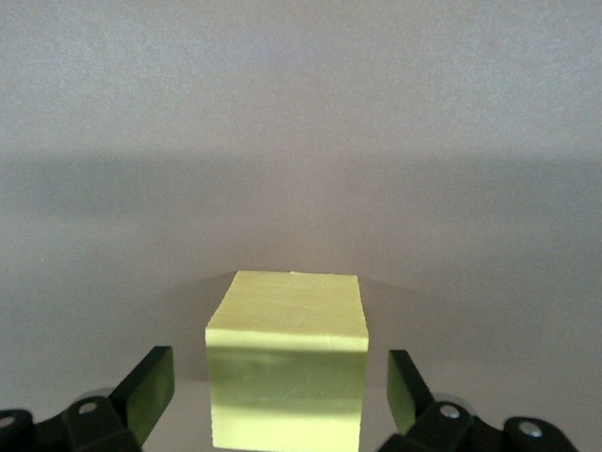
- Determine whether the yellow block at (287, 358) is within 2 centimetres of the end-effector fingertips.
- nope
